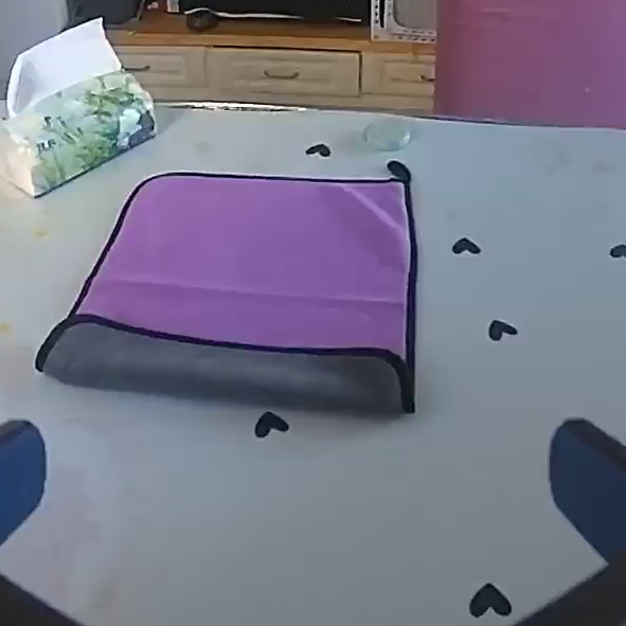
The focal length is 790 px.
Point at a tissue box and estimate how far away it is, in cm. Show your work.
Position in the image: (84, 125)
Edge pixels: (54, 93), (91, 169)
Apparent size = √((91 − 54)² + (169 − 93)²) = 85 px
Real size ≈ 9.2 cm
Depth = focal length × real size ÷ apparent size = 790 × 9.2 ÷ 85 = 85.5 cm
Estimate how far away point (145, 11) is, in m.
2.530
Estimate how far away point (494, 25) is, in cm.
196.6
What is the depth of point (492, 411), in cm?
57.8
